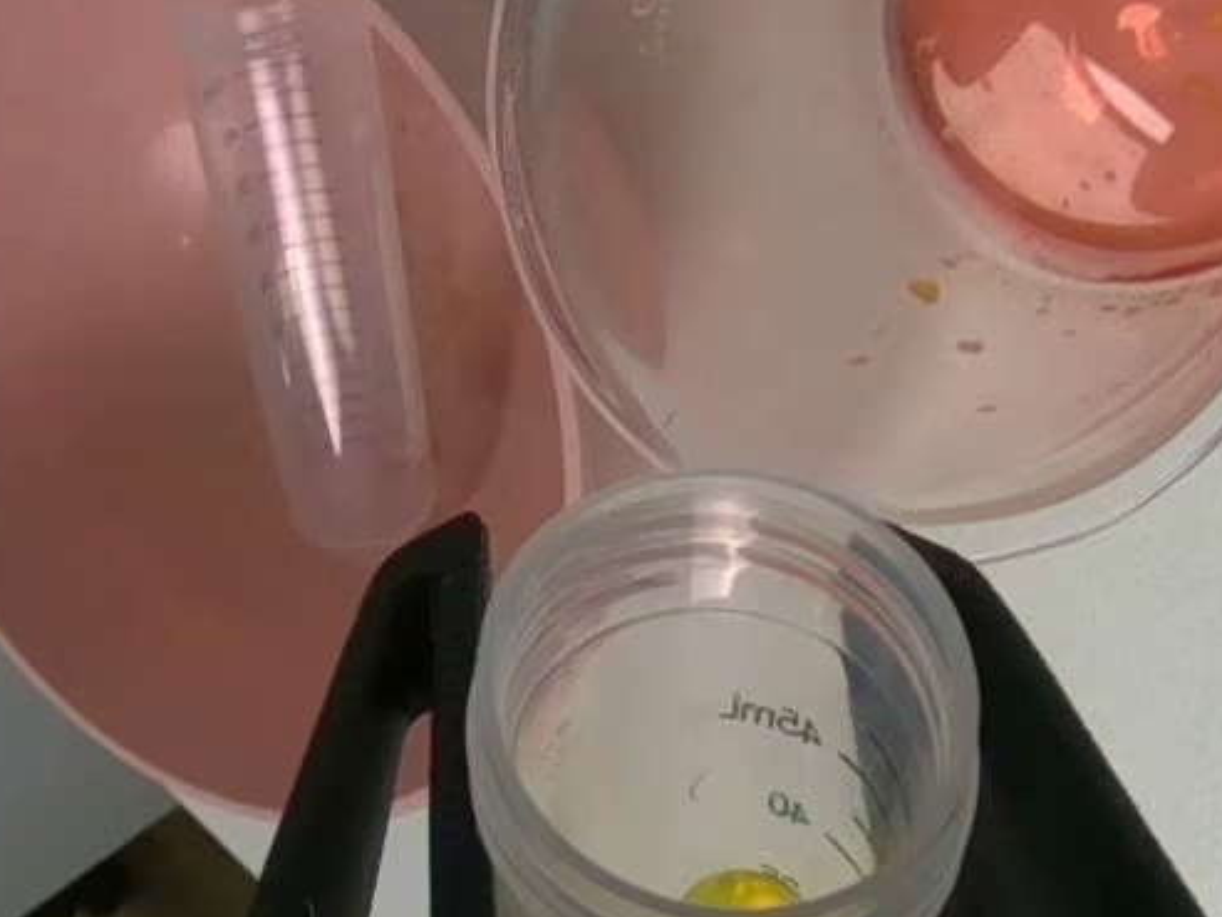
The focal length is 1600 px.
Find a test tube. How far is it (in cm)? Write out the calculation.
Position in the image: (278, 23)
Endpoints: (225, 258), (399, 233)
Size in the image = √((399 - 225)² + (258 - 233)²) = 176 px
Real size ≈ 2.9 cm
Depth = focal length × real size / size in the image = 1600 × 2.9 / 176 = 26.4 cm
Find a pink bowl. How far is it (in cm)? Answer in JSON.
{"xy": [35, 283], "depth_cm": 29.9}
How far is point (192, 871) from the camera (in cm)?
178.9
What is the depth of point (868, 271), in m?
0.260
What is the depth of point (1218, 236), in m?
0.228
